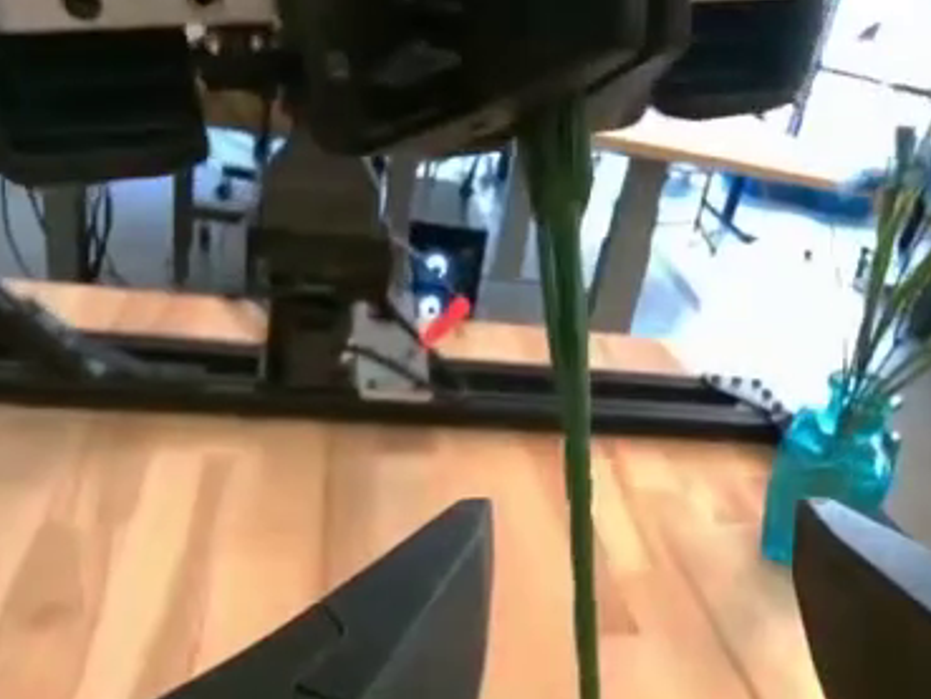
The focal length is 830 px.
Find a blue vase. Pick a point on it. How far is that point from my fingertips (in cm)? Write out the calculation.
Where the fingertips would meet: at (666, 540), depth ~ 10.9 cm
Blue vase: at (838, 450), depth ~ 48.7 cm
Forward = object depth - fingertip depth = 48.7 - 10.9 = 37.8 cm
Right of the fingertips ~ 13.9 cm
Down from the fingertips ~ 1.1 cm
Total distance = sqrt(forward**2 + right**2 + down**2) = sqrt(37.8**2 + 13.9**2 + 1.1**2) = 40.3 cm
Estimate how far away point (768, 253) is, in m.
4.228
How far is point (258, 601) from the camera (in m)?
0.408
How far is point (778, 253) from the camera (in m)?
4.268
